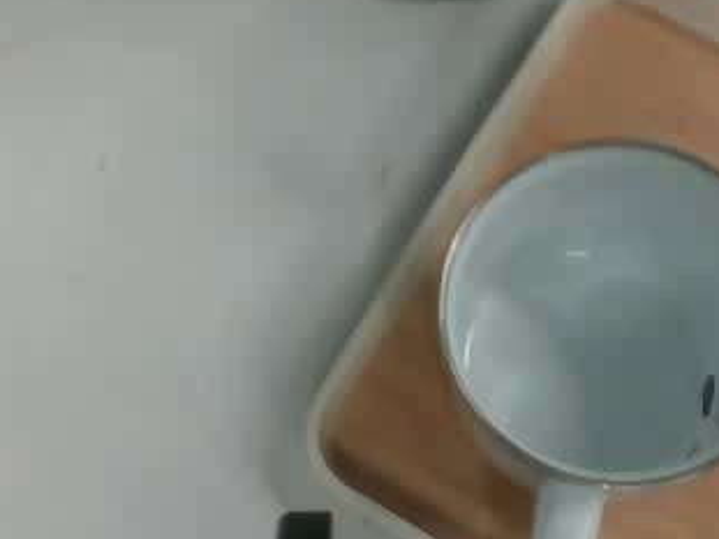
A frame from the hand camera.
- Estimate the camera's range to the mug at <618, 313>. Reply in plain English.
- Roughly 396 millimeters from the viewpoint.
- Next, the distance between pixel <371, 512> and the mug at <618, 313>. Reply in plain English.
- Approximately 91 millimeters.
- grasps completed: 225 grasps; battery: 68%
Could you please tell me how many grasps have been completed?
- 225 grasps
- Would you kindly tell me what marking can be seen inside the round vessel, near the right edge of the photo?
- A small dark mark
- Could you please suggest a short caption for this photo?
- White mug on a wooden tray
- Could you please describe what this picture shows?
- Seen from above, an empty white mug stands on a brown, wood-look tray with a pale rim, which rests on a light grey surface.
- What's the depth to pixel <671, 79>? Reply in plain English.
- It's roughly 435 millimeters from the lens.
